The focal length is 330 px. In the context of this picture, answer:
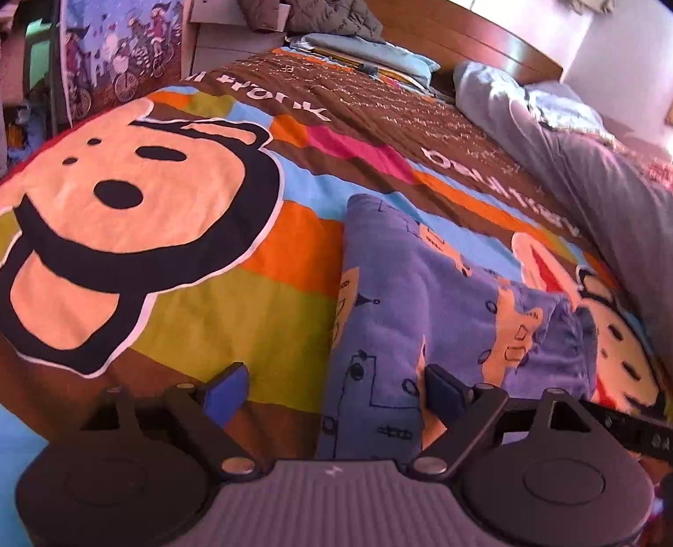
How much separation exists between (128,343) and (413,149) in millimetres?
523

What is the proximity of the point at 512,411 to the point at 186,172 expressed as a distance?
0.282 meters

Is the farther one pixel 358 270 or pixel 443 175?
pixel 443 175

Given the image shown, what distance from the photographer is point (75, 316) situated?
0.417 ft

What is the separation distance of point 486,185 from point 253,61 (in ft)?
1.987

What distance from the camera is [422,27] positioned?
1.348 m

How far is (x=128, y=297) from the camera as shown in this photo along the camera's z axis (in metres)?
0.152

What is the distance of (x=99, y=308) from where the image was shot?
5.43 inches

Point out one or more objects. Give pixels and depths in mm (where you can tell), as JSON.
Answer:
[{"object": "grey-lilac duvet", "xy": [595, 171], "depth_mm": 547}, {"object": "colourful monkey-print bedspread", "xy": [146, 232], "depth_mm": 191}, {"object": "printed blue curtain", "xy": [119, 44]}, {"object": "dark quilted jacket", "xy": [313, 8]}]

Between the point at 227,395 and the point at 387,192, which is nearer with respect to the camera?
the point at 227,395

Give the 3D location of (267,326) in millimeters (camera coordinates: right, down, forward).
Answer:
(-39, 29, 179)

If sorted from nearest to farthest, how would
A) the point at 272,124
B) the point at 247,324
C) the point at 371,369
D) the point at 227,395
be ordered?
the point at 227,395, the point at 371,369, the point at 247,324, the point at 272,124

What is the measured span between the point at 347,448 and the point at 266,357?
6.5 cm

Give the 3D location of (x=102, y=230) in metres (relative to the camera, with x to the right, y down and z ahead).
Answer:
(-0.154, -0.031, 0.174)

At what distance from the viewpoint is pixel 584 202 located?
1.904 ft

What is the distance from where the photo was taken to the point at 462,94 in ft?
3.766

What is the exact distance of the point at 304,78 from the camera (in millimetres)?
710

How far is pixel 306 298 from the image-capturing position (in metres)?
0.205
